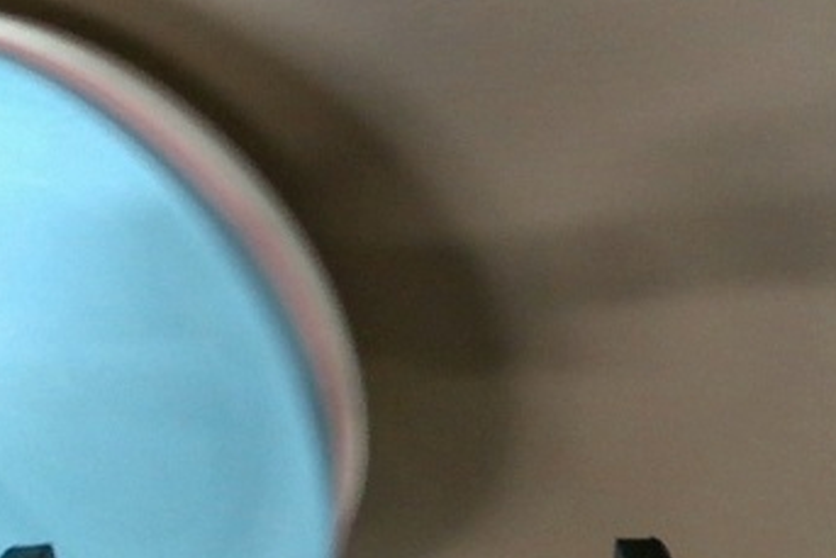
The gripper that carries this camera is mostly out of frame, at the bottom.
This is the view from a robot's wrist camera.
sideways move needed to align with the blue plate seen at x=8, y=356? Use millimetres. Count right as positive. -103
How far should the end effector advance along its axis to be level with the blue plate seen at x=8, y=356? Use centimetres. 11.1
